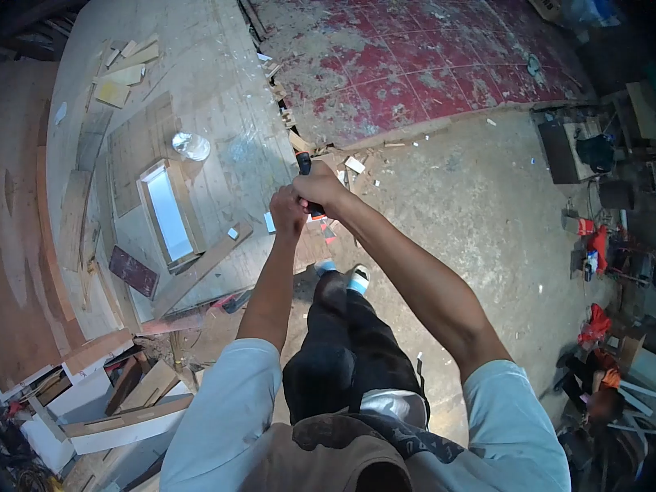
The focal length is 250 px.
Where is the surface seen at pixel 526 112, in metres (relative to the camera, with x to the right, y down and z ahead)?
(1.323, -0.893, 1.101)

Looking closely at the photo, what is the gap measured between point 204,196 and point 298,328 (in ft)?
3.23

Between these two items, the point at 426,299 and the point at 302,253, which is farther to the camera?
the point at 302,253

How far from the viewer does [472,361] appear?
0.23m

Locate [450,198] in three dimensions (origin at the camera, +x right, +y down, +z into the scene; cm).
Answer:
(69.1, -27.2, 129.4)

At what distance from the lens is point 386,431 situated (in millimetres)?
242

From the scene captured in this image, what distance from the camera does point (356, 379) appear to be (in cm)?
49.3

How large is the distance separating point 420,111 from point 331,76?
49.3 cm

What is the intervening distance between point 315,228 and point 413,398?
471 mm

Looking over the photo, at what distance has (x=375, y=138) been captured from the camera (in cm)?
116.7

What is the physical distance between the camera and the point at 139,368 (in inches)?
51.78

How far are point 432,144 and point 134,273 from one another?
148.0 cm

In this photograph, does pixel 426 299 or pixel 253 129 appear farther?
pixel 253 129

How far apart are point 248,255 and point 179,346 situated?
4.298 feet

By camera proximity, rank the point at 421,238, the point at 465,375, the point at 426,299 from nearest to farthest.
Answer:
the point at 465,375
the point at 426,299
the point at 421,238

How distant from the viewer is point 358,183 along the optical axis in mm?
1288

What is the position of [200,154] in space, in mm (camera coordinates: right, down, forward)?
(-320, -235, 553)

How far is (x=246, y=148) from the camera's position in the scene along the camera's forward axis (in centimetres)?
59.3

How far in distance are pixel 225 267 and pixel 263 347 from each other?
0.40 m

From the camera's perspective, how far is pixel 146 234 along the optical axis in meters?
0.63

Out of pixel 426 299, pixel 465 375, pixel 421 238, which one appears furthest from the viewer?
pixel 421 238

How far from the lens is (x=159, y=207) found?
58.8 centimetres
